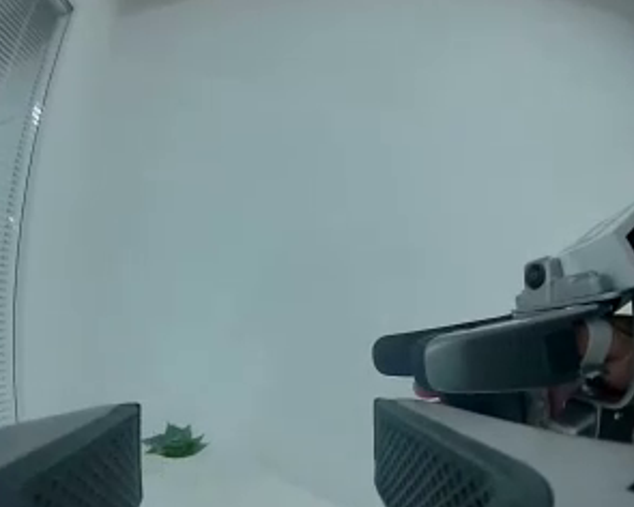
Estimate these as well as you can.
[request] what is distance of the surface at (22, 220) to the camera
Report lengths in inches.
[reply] 30.2 in
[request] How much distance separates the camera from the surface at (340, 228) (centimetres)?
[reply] 103.4 cm
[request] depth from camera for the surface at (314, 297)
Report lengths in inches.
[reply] 39.4 in
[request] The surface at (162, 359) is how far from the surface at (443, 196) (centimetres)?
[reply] 107.7 cm
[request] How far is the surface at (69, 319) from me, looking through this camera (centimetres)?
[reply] 95.6 cm
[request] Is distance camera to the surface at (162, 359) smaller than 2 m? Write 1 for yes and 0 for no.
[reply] 1
